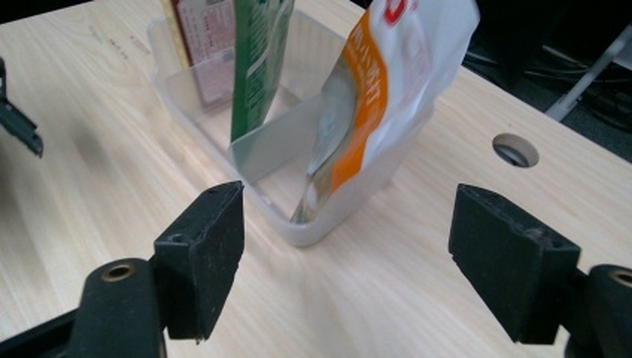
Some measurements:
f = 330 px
Operator: Distance of the surface at (x=525, y=55) from the lens, in centimeters? Roughly is fine.
Robot: Estimated at 143cm.
Operator: Can you tell me whether the surface at (x=397, y=21) or the surface at (x=339, y=305) is closer to the camera?
Robot: The surface at (x=397, y=21) is closest.
Operator: Distance from camera to the surface at (x=461, y=84): does it exceed 20cm? (Y/N)
Robot: Y
Operator: Could you estimate how far the surface at (x=599, y=230) is from the camera, in centimeters? Roughly is fine.
Robot: 30cm.
Operator: Would you say the surface at (x=418, y=152) or the surface at (x=583, y=60) is farther from the camera?
Robot: It would be the surface at (x=583, y=60).
Operator: How far is it from the surface at (x=418, y=152) over to the surface at (x=397, y=21), in centimeters? Roughly is fine.
Robot: Approximately 20cm.
Operator: Not the pixel distance, the real one: how far is the surface at (x=525, y=55) from the surface at (x=461, y=84), in centimeters? Roughly is fine.
Robot: I'd say 133cm.
